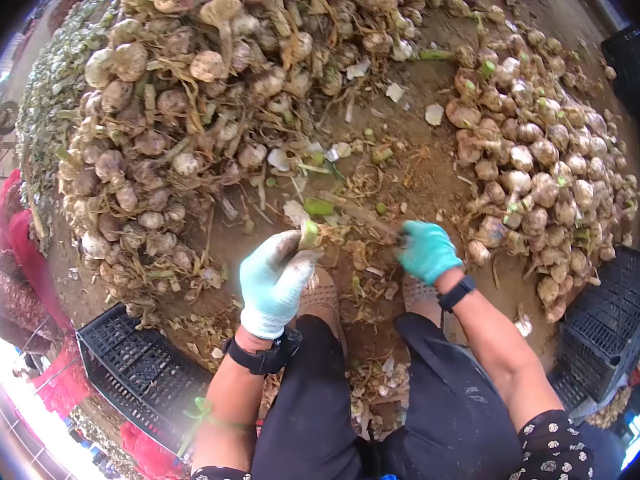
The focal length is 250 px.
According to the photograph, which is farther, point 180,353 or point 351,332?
point 180,353

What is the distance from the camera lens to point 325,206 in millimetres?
433

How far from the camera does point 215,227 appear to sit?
0.478 meters

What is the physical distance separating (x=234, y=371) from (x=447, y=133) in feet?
1.646

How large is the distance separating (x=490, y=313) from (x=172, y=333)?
73.5 centimetres

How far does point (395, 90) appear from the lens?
1.205 feet

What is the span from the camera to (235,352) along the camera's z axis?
0.246 metres

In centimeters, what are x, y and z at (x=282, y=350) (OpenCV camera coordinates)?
(-4.9, 14.2, 29.0)

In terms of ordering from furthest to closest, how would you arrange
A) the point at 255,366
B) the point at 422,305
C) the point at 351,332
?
1. the point at 351,332
2. the point at 422,305
3. the point at 255,366

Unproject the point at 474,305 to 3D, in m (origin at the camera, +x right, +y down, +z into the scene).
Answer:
(0.194, 0.083, 0.257)

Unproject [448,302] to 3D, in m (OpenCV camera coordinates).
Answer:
(0.172, 0.084, 0.289)

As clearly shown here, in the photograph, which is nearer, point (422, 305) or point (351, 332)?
point (422, 305)

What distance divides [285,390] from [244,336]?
85mm

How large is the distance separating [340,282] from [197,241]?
12.46 inches

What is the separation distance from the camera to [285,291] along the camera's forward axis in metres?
0.229

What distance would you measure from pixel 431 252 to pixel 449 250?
2.9cm

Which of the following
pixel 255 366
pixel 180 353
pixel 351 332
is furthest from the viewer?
pixel 180 353

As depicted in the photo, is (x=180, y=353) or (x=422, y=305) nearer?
(x=422, y=305)

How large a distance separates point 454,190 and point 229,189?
432 millimetres

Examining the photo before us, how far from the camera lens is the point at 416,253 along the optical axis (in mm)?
315

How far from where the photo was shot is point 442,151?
395 mm

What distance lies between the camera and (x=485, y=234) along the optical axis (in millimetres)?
390

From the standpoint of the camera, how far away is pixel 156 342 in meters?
0.558
